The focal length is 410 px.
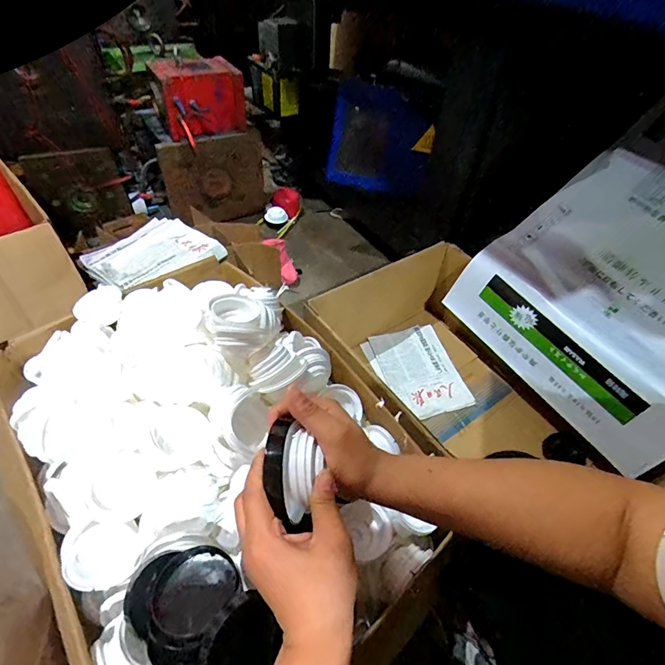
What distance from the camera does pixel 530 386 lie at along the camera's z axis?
100.6 centimetres

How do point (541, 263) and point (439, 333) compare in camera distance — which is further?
point (439, 333)

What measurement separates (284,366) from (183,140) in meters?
0.951

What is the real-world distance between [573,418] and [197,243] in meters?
1.019

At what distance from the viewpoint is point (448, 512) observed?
341 millimetres

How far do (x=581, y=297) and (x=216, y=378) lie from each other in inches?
33.21

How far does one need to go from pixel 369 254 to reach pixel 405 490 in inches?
49.68

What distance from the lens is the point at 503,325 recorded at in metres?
1.022

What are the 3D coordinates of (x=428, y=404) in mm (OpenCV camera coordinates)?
(237, 178, 1010)

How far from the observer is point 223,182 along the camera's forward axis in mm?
1322

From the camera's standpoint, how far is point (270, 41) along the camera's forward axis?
1266mm

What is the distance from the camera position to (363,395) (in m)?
0.664

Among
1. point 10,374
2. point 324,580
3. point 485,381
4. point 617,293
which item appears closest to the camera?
point 324,580

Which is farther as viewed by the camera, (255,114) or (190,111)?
(255,114)

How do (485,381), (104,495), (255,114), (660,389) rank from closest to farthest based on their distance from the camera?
(104,495) → (660,389) → (485,381) → (255,114)

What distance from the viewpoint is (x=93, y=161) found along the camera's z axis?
4.142 feet

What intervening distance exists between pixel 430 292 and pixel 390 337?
19.4cm

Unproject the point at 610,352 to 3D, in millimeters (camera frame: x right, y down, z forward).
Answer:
(591, 44, 874)

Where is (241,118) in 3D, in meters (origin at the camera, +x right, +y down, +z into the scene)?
(-0.276, -0.652, 1.249)

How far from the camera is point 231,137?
49.93 inches

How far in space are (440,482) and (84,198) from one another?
1351 mm

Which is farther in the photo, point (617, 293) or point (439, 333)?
point (439, 333)

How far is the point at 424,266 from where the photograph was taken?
1.161 metres
